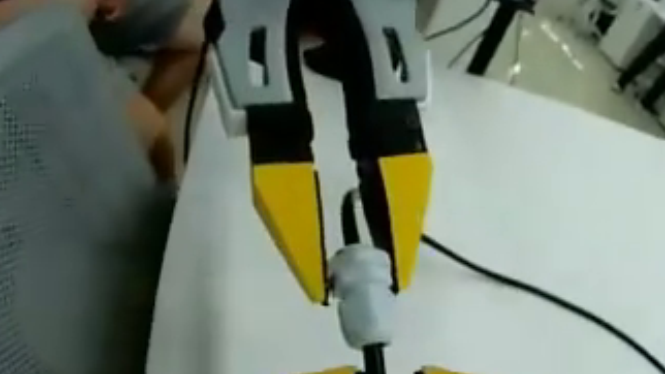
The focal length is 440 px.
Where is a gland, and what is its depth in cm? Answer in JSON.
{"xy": [358, 288], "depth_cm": 12.9}
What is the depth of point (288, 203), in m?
0.141
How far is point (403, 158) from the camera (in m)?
0.161
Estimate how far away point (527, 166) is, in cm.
51.6
